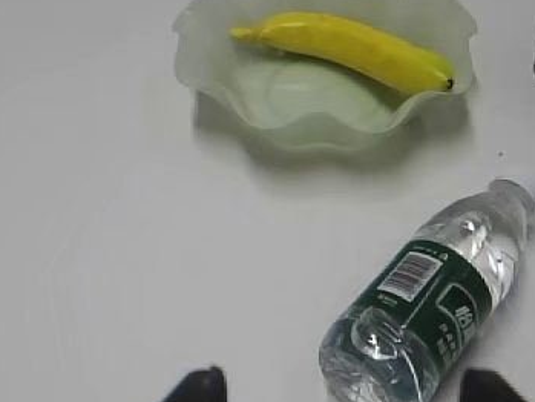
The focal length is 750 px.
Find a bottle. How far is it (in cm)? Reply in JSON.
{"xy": [390, 352], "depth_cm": 35.0}
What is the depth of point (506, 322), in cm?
42.4
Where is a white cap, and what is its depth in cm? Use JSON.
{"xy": [529, 180], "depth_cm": 44.9}
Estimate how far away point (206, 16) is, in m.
0.559
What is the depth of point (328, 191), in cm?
49.6
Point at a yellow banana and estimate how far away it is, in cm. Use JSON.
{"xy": [379, 56], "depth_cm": 53.0}
